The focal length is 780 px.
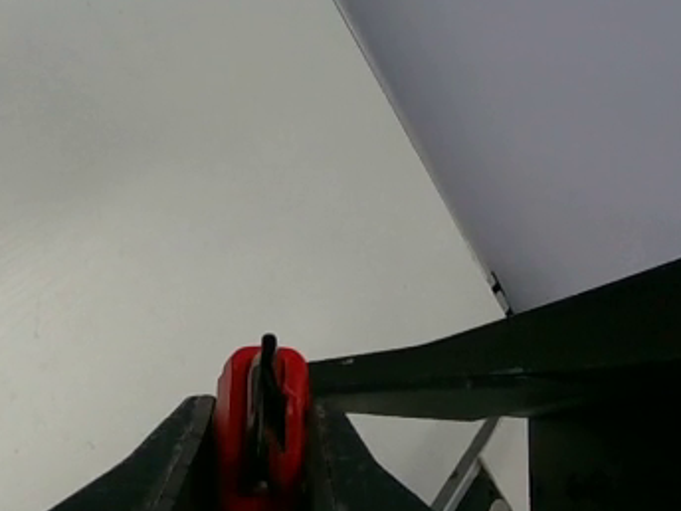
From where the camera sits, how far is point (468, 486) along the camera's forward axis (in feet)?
2.036

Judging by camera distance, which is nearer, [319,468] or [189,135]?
[319,468]

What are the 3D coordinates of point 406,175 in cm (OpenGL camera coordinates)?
(5.6, 6.7, -67.7)

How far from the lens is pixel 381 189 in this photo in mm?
647

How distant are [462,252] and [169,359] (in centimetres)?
33.2

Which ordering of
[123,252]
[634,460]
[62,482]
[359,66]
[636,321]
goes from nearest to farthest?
[636,321], [634,460], [62,482], [123,252], [359,66]

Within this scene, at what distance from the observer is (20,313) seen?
403 millimetres

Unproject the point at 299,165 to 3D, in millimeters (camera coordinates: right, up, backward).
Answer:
(-31, 66, -585)

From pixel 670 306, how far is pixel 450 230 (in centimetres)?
56.4

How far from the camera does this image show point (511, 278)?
778 millimetres

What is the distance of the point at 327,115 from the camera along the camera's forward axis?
62.1 centimetres

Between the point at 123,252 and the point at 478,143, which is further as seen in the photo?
the point at 478,143

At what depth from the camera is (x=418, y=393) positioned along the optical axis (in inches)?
6.33

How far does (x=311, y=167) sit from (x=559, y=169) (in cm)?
23.8

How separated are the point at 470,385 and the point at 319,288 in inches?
16.29

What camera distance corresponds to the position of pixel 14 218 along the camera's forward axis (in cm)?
41.5

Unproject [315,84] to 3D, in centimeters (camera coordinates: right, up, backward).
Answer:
(-2.0, 13.3, -62.1)

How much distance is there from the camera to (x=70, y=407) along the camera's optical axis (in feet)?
1.344

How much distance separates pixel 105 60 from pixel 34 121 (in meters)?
0.070

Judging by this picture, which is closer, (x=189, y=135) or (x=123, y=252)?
(x=123, y=252)

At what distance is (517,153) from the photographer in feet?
2.337

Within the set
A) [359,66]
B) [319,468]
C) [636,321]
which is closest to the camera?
[319,468]
